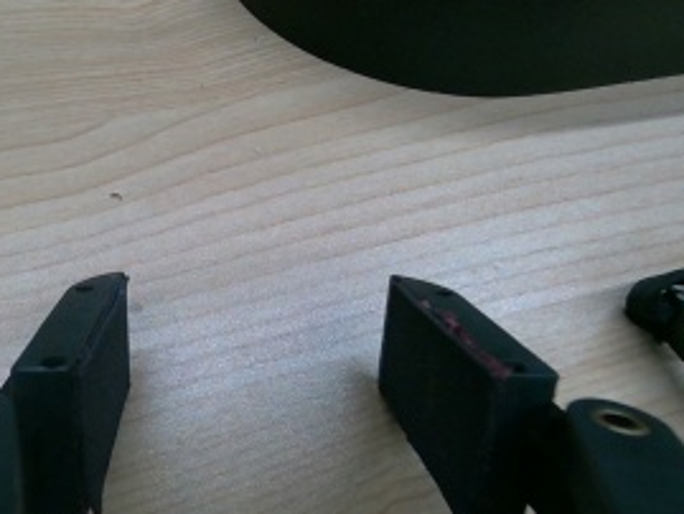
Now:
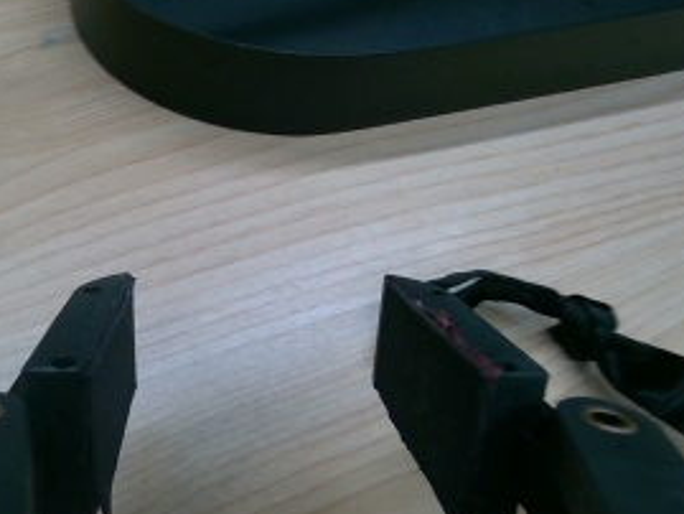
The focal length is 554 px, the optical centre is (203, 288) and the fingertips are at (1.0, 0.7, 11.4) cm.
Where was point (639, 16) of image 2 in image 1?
out of view
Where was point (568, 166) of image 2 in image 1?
out of view
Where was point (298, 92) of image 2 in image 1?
[500, 42]
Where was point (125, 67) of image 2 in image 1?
[287, 14]
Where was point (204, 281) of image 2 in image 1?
[388, 254]
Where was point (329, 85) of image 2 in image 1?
[541, 33]
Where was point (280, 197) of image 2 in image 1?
[470, 164]
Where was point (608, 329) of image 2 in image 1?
out of view
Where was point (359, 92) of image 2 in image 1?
[574, 44]
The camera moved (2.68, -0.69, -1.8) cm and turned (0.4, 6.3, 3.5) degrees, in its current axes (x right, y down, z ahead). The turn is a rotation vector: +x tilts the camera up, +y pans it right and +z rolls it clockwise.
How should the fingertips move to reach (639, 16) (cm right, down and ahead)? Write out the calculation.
Match in image 1: out of view, so can't triangulate
Estimated depth ≈ 17.3 cm
Right of the camera ≈ 13.8 cm
Down from the camera ≈ -8.6 cm
From the fingertips = (right, down, depth) − fingertips = (13.8, -8.6, 17.3) − (1.0, 0.7, 11.4) = (12.8, -9.3, 5.9) cm
Between the fingers? no
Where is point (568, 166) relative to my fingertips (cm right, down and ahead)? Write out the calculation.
Match in image 1: out of view, so can't triangulate
Estimated depth ≈ 17.9 cm
Right of the camera = (x − centre x) × depth ÷ focal length = (568 − 203) × 17.9 ÷ 554 = 11.8 cm
Down from the camera = (y − centre y) × depth ÷ focal length = (166 − 288) × 17.9 ÷ 554 = -3.9 cm
From the fingertips = (right, down, depth) − fingertips = (11.8, -3.9, 17.9) − (1.0, 0.7, 11.4) = (10.8, -4.6, 6.5) cm
Between the fingers? no
